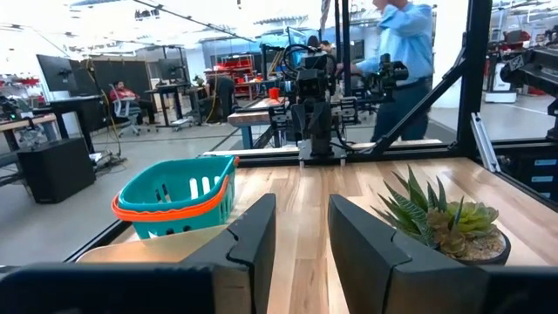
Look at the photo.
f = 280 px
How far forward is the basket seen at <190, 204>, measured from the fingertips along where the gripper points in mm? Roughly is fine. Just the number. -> 250
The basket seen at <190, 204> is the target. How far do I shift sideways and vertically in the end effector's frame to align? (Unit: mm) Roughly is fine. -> left: 137, then down: 137
